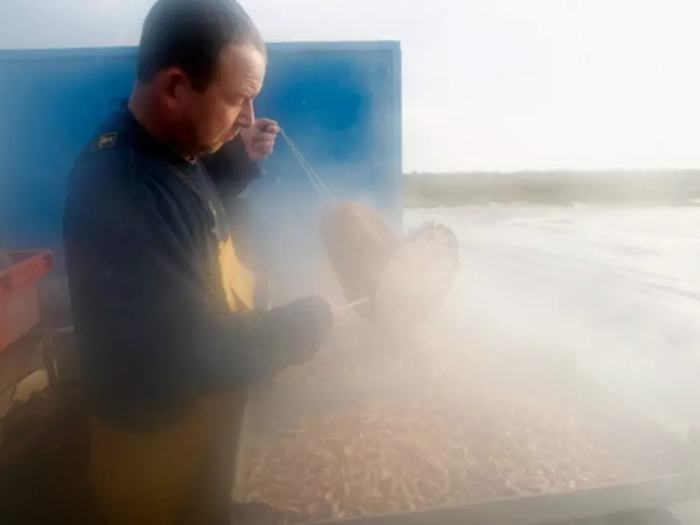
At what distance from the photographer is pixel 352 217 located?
2.67m

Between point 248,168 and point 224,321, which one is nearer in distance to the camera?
point 224,321

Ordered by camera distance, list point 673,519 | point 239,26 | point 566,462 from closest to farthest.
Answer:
point 239,26 < point 673,519 < point 566,462

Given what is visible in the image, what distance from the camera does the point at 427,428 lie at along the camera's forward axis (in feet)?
7.56

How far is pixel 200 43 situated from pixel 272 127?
1.12 m

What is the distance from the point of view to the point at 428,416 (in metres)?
2.39

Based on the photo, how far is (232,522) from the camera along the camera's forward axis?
170cm

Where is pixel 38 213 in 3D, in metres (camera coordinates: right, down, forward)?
(-1.91, -0.30, 3.39)

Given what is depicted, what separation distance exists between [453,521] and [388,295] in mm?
984

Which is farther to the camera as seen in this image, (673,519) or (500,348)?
(500,348)

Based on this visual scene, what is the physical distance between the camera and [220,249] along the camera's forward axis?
4.56 ft

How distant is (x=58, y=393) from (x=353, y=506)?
1431 mm

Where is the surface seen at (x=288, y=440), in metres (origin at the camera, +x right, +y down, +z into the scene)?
(-0.25, 0.71, 2.23)

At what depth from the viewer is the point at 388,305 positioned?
2.42 metres

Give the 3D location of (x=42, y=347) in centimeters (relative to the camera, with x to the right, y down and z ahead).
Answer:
(-136, 38, 245)

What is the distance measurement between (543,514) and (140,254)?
139 cm

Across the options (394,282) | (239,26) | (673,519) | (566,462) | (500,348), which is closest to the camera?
(239,26)

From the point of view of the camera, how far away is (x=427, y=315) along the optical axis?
2750 mm

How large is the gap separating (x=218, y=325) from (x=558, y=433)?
1.66 m

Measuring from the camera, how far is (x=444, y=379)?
268 centimetres

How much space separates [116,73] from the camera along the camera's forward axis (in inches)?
128

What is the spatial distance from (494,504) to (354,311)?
1203 mm
